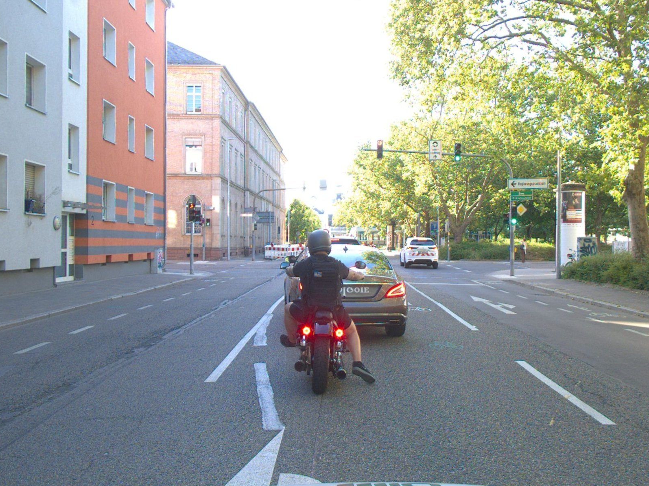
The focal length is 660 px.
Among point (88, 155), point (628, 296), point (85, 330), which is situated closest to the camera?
point (85, 330)

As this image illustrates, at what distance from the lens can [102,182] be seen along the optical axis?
23.5 metres

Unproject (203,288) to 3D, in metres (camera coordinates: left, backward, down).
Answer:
(3.95, -21.68, 1.43)

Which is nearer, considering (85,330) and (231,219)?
(85,330)

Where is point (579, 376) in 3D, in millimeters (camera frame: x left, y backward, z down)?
(-2970, -7543, 1486)

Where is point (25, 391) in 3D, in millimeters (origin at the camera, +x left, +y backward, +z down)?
(3128, -7033, 1485)

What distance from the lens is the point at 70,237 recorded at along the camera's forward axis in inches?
860

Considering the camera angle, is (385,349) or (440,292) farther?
(440,292)

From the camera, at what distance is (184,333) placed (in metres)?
11.4

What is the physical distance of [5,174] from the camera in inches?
667

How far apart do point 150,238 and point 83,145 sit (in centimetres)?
793

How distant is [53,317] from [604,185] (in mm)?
16889

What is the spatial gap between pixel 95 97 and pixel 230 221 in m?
31.4

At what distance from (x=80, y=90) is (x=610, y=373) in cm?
1897

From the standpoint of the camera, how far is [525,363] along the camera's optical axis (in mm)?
8350

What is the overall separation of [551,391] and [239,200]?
171 ft

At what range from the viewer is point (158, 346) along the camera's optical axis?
989 cm

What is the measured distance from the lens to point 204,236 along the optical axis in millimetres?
48442

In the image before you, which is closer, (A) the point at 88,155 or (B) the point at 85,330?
(B) the point at 85,330

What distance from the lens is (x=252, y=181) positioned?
63.9 meters

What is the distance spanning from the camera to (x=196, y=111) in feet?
190

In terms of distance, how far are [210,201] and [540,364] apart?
138ft

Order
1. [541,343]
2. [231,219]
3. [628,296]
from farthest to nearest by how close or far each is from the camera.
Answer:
[231,219], [628,296], [541,343]
